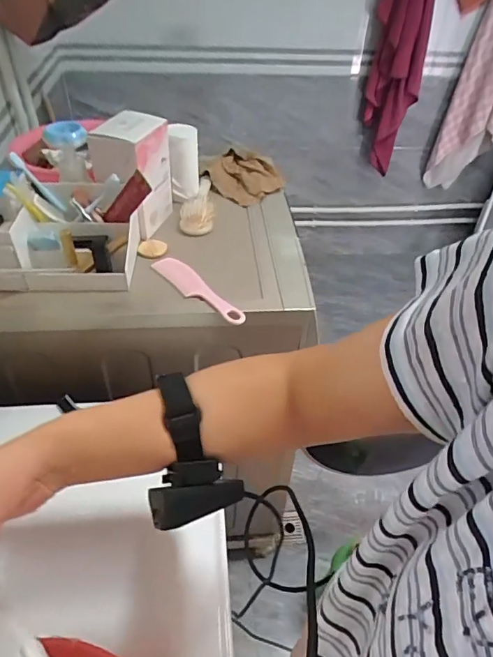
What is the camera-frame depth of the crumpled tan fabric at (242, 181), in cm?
98.1
